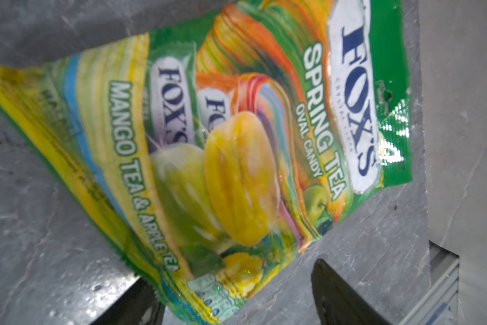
Q: How far away does the green packet at (219, 131) sit from the point where this was shot, in mm? A rough figure will do.
A: 64
Q: Sideways and up-down adjustment to point the claw at the green packet at (219, 131), in mm? A rough figure will do. Count left and down as positive.
A: 7, -68
